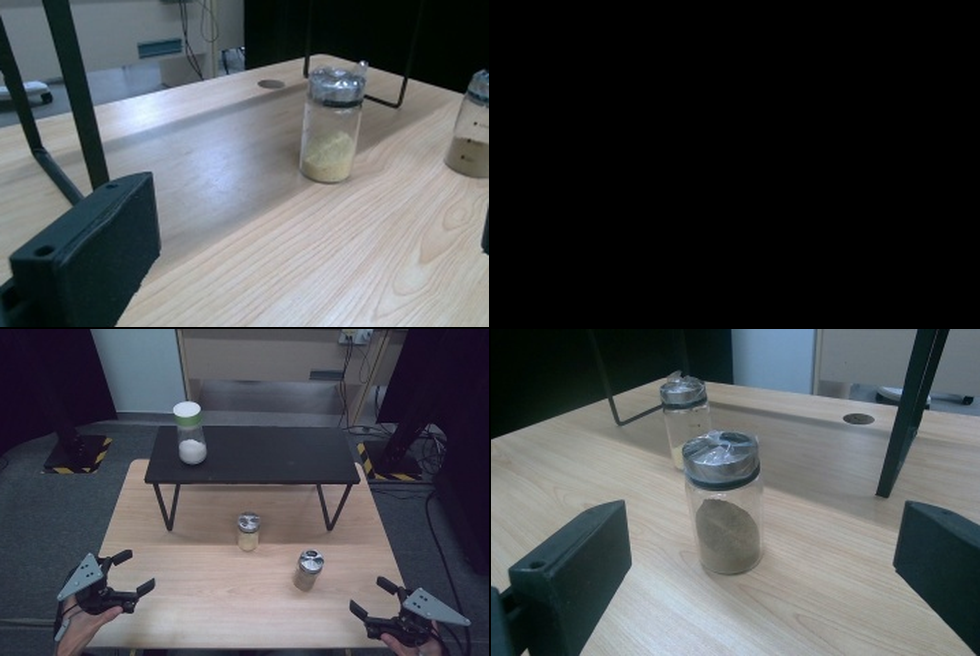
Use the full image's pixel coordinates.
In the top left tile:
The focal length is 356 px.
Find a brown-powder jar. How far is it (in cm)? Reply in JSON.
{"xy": [486, 123], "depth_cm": 42.4}
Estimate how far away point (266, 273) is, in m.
0.295
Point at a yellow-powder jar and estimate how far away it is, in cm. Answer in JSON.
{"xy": [332, 124], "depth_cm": 38.4}
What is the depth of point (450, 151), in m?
0.469
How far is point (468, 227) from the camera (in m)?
0.364
